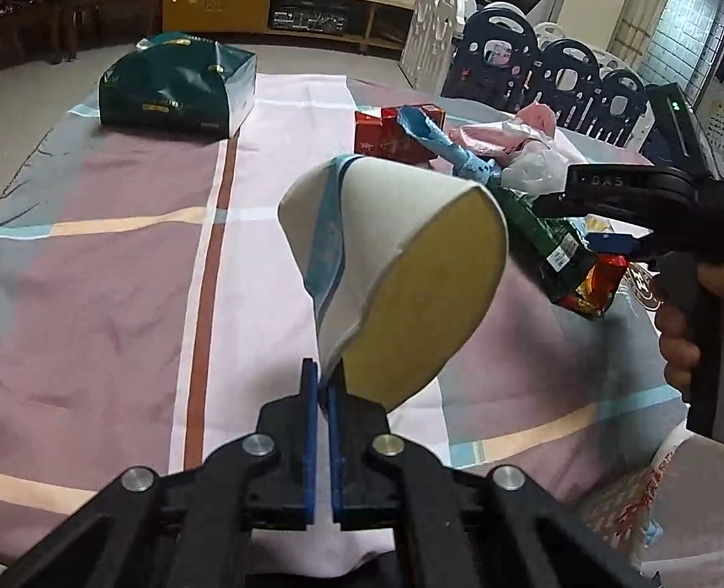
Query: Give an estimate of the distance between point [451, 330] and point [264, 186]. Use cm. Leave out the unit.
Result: 22.9
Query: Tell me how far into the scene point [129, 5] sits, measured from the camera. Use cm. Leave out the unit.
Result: 151.9
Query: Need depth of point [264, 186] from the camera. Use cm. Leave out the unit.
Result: 30.8
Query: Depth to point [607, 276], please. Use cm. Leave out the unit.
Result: 29.6
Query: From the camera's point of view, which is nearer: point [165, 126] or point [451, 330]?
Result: point [451, 330]
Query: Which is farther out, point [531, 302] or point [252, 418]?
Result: point [531, 302]
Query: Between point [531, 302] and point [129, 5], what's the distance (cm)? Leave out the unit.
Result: 259.8
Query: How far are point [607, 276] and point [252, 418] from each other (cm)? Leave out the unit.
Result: 30.8
